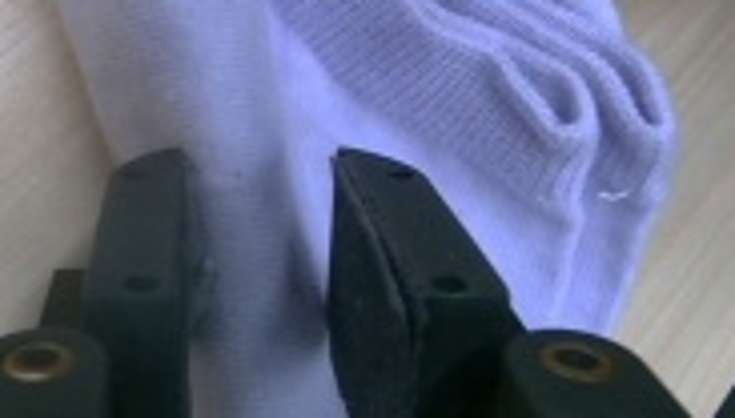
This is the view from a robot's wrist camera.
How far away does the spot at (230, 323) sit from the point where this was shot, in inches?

Maybe 4.0 in.

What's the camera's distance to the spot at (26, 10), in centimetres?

The spot at (26, 10) sits about 12.2 cm away.

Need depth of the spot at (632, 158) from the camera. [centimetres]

12.4 cm or so.

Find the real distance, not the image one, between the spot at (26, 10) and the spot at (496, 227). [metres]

I get 0.074 m.

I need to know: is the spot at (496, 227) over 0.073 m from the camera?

Yep

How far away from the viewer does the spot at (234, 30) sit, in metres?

About 0.096 m.

